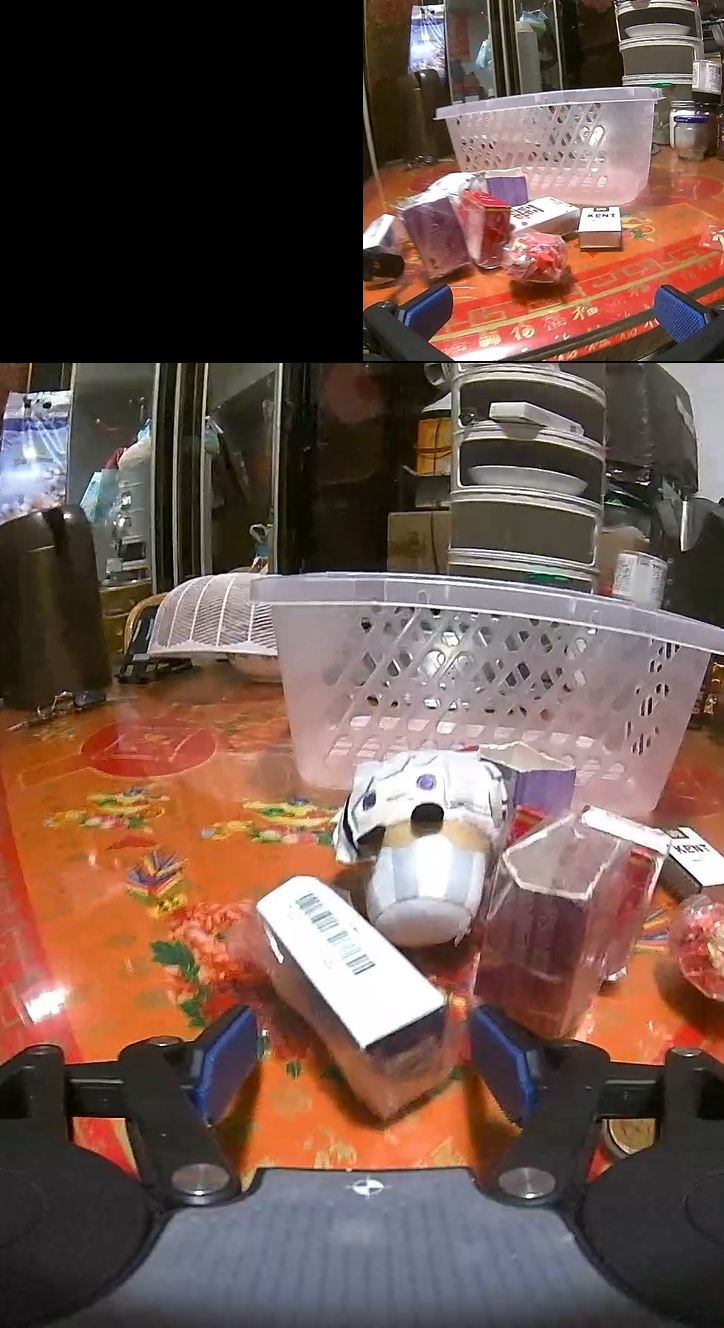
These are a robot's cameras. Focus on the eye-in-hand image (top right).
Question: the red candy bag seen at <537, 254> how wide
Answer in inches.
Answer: 1.7 in.

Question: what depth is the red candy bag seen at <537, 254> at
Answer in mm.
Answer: 205 mm.

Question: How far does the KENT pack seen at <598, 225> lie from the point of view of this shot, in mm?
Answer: 271 mm.

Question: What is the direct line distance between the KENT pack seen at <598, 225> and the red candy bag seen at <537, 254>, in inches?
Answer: 3.3 in.

